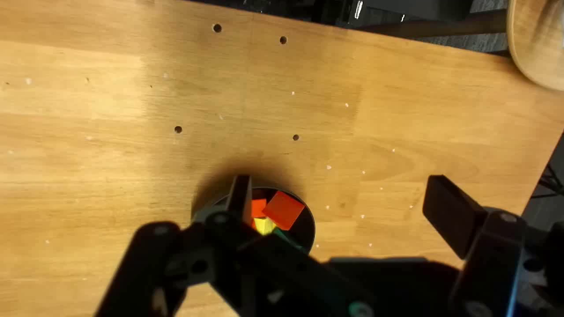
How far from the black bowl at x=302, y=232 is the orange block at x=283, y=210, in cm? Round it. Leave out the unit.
7
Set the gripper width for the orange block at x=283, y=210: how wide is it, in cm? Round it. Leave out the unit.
4
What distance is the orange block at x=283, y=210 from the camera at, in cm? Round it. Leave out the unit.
44
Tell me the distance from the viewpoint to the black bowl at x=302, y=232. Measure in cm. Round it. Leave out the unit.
49
